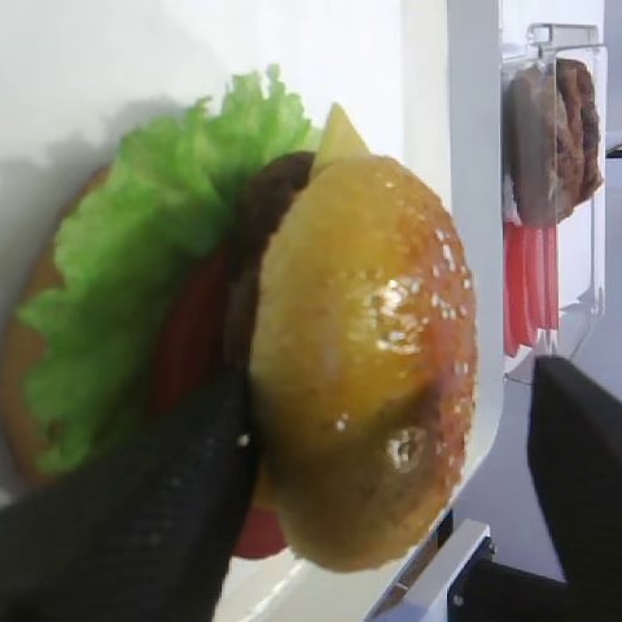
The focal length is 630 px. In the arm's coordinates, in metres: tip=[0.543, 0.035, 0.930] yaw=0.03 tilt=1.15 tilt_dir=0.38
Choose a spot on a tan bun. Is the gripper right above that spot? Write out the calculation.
Tan bun: pixel (363, 366)
Where the gripper would land: (394, 427)
Gap right in the picture ≈ -0.014 m
Gap up in the picture ≈ 0.013 m
Picture right, in the arm's axes = (cos(yaw), sin(yaw)) = (cos(0.03), sin(0.03)) = (1.000, 0.030)
Picture up, in the arm's axes = (-sin(yaw), cos(yaw)) = (-0.030, 1.000)
Move = gap right × picture right + gap up × picture up = -0.014 × (1.000, 0.030) + 0.013 × (-0.030, 1.000) = (-0.014, 0.013) m
New position = tip + move = (0.543, 0.035) + (-0.014, 0.013) = (0.529, 0.048) m
Distance to move = √((-0.014)² + 0.013²) = 0.019 m
Lined up (within 0.02 m)? 0.019 < 0.02, so yes
